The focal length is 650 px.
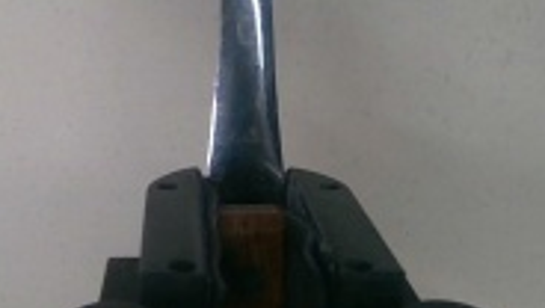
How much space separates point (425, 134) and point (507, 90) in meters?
0.019

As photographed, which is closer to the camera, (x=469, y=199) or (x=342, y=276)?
(x=342, y=276)

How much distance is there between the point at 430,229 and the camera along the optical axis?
145mm

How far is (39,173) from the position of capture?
148mm

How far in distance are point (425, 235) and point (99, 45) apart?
0.084 m

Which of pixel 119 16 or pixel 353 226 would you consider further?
pixel 119 16

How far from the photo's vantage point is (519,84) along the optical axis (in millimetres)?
141

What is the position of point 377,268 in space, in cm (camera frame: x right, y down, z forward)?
(1.2, 1.3, 7.7)

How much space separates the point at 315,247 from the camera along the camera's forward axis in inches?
3.29

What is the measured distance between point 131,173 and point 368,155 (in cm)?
5.4

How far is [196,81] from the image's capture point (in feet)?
0.475

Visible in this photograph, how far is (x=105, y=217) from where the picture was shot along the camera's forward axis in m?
0.148

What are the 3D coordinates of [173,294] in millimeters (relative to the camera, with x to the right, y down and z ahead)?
(-12, 16, 73)

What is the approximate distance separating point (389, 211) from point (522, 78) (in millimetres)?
38

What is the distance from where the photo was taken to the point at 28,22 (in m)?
0.146

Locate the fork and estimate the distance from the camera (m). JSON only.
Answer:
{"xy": [244, 51], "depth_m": 0.093}

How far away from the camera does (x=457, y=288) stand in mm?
146

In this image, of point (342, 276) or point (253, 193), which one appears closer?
point (342, 276)
